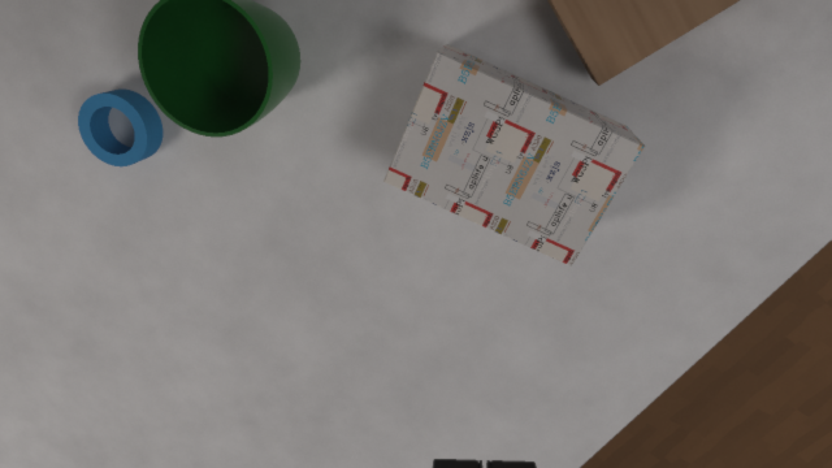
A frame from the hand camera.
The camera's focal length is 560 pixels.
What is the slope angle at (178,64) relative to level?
83°

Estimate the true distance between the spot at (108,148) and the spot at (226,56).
0.109 metres

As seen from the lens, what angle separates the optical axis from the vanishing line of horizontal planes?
66°

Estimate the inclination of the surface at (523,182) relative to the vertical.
90°

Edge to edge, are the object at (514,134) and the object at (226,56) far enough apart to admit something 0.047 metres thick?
Yes

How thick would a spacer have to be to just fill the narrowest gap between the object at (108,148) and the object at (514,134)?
0.166 metres

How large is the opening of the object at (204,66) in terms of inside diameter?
0.072 metres

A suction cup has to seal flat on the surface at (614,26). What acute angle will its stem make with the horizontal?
90°

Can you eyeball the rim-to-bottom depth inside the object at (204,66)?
0.056 metres

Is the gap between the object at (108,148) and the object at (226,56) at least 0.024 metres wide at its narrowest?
Yes

